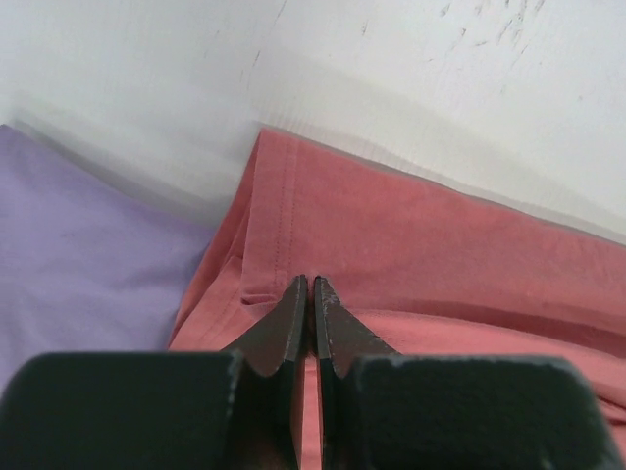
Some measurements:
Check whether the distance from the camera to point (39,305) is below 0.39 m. yes
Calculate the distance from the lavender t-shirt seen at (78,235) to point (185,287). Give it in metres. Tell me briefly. Approximately 0.068 m.
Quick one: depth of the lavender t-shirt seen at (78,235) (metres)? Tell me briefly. It's roughly 0.225 m from the lens.
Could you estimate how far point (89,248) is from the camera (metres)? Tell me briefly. Estimated at 0.227 m.
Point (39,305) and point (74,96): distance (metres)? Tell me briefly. About 0.125 m apart.
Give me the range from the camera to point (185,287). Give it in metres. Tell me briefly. That's 0.236 m.
